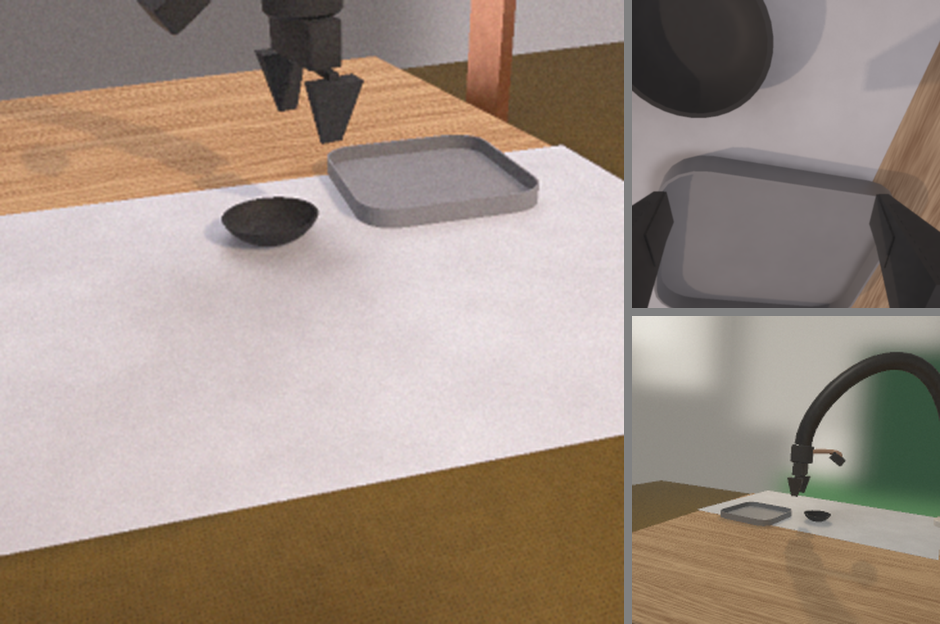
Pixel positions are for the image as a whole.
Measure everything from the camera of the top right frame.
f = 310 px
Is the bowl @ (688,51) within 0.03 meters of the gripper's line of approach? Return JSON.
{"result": false}

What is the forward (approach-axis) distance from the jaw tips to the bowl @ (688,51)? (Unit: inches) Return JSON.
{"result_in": 2.8}

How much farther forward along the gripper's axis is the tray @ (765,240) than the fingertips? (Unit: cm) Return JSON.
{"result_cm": 7.7}

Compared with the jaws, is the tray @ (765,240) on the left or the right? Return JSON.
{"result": "left"}

